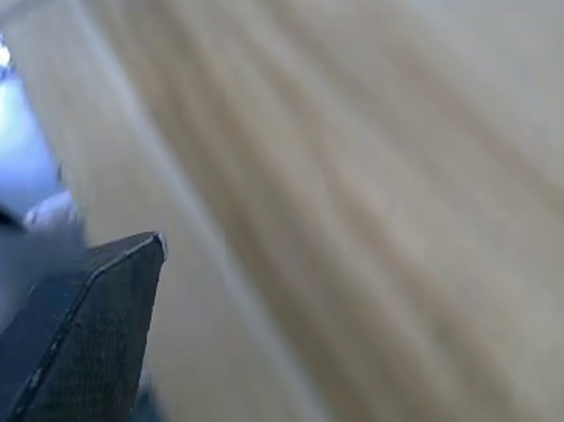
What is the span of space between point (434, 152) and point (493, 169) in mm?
23

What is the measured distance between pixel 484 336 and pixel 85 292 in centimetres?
15.0

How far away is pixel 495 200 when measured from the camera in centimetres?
21.4

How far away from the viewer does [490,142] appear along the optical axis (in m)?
0.225

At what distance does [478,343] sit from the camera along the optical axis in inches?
7.61

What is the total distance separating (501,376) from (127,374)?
13.7 centimetres

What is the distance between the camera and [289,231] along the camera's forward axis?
0.234 metres

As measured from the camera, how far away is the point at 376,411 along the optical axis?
0.638ft

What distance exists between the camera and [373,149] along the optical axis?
9.42 inches

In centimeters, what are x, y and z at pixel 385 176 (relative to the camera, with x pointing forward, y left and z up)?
(23.1, -4.0, 1.3)

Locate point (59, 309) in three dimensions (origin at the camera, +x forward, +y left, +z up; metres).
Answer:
(0.074, 0.026, -0.012)

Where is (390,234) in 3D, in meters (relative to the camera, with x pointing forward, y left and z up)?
(0.221, -0.040, -0.009)

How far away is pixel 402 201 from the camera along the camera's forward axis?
0.739 feet

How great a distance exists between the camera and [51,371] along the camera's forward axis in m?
0.066

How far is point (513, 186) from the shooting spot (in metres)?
0.214
